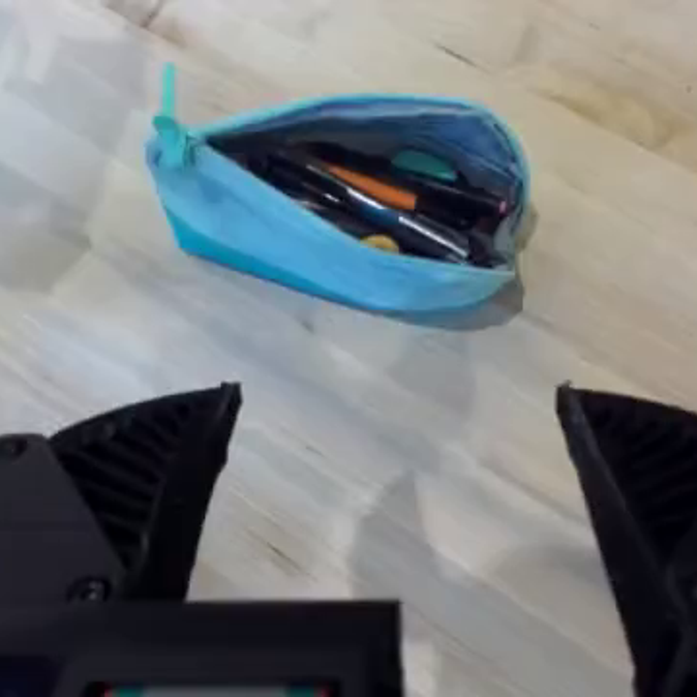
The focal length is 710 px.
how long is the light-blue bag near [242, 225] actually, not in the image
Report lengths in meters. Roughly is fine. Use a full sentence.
Based on the photo, the length of the light-blue bag near [242, 225] is estimated at 0.22 meters.
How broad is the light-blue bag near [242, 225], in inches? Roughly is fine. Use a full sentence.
The real width of the light-blue bag near [242, 225] is roughly 5 inches.
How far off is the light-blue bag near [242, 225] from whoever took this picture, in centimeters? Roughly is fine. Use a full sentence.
Seen from the camera, the light-blue bag near [242, 225] lies at a depth of 42 centimeters.
